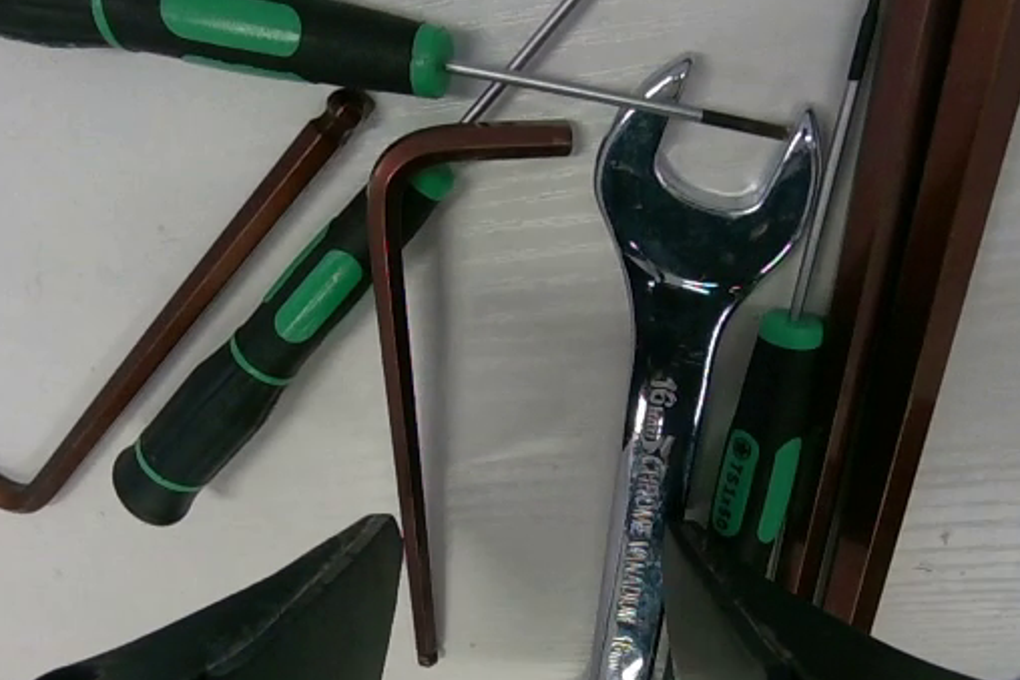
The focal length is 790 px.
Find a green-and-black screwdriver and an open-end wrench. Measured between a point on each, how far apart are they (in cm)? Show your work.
Green-and-black screwdriver: pixel (117, 1), depth ~ 10.9 cm
Open-end wrench: pixel (693, 253), depth ~ 12.2 cm
Gap across the image ~ 9.0 cm
Depth gap = 12.2 - 10.9 = 1.3 cm
Distance = sqrt(gap across the image**2 + depth gap**2) = sqrt(9.0**2 + 1.3**2) = 9.1 cm
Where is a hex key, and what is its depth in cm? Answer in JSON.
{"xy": [482, 141], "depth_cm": 11.5}
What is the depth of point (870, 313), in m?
0.120
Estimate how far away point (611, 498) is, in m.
0.153
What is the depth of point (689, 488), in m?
0.147
